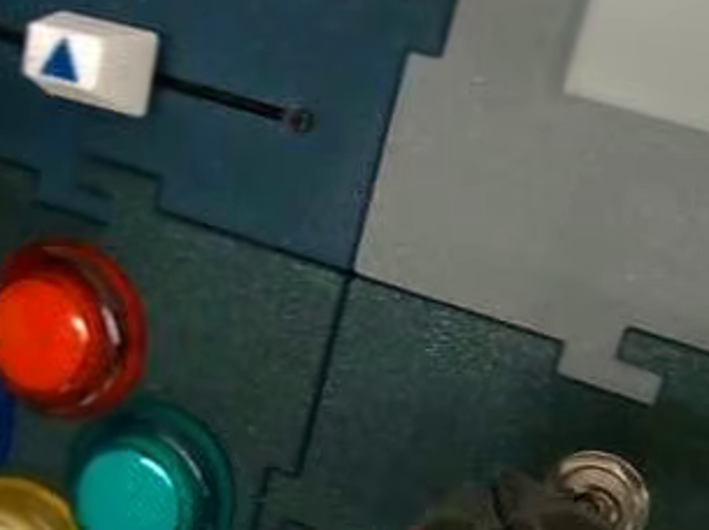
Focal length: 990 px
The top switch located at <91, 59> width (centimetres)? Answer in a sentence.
From the image, the width of the top switch located at <91, 59> is estimated at 1.3 cm.
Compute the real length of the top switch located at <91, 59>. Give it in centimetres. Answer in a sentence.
The longest measurement of the top switch located at <91, 59> is around 2.0 cm.
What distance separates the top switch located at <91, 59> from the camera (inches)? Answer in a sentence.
Along the camera's viewing axis, the top switch located at <91, 59> is 6.1 in out.
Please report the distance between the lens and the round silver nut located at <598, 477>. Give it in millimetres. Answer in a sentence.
The distance from the camera to the round silver nut located at <598, 477> is 159 mm.
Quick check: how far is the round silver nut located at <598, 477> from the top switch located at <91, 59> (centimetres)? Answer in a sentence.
Between the round silver nut located at <598, 477> and the top switch located at <91, 59>, the distance is 10.4 cm.
